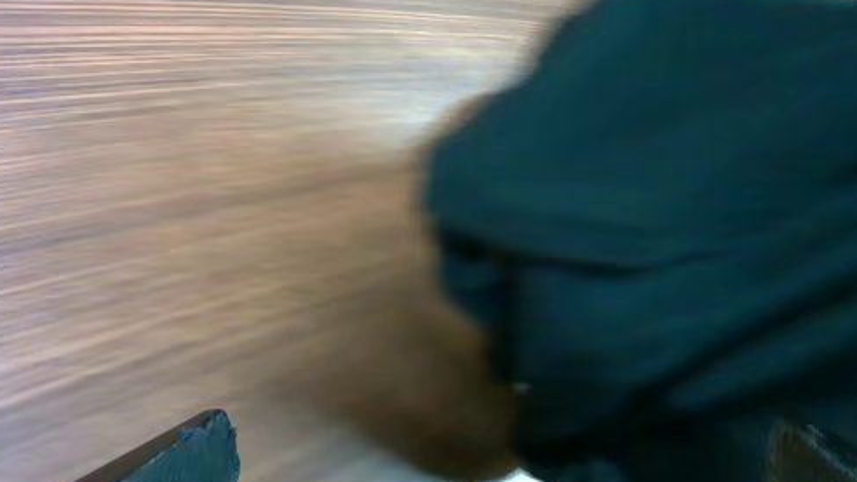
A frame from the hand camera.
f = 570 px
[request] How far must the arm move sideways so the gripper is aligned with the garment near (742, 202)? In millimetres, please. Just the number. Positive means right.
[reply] +80
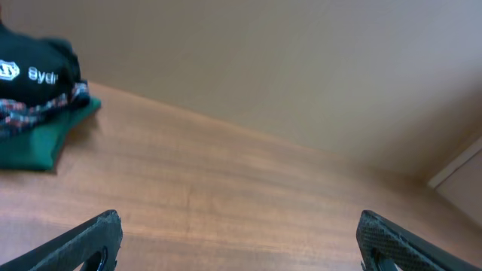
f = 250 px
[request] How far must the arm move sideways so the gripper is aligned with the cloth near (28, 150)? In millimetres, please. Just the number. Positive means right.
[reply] -252
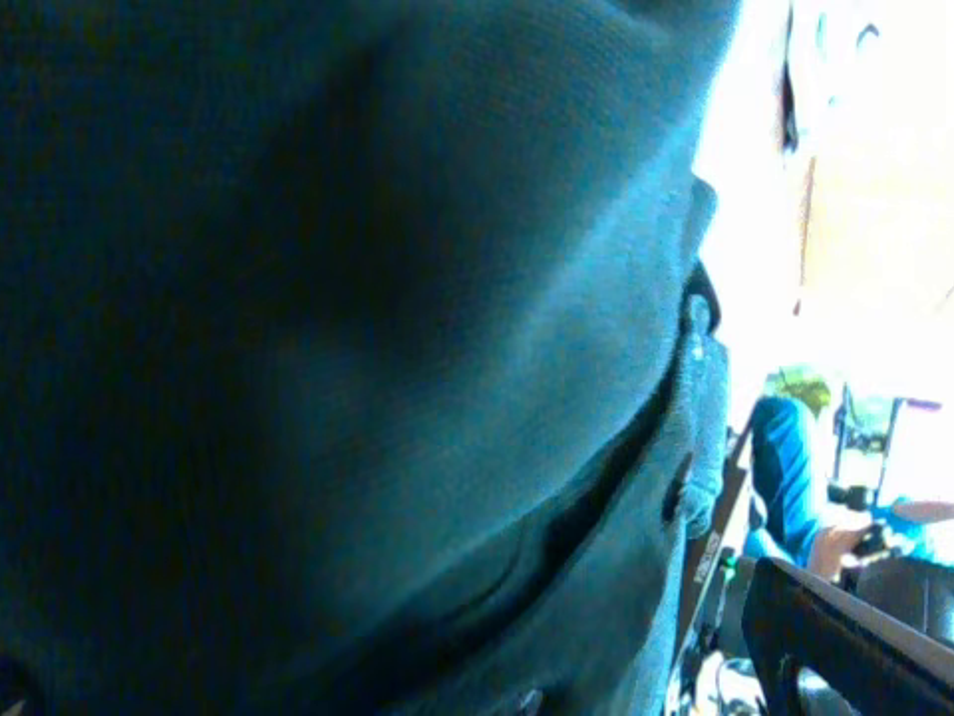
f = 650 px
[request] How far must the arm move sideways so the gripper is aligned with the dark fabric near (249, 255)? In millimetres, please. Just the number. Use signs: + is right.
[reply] -24
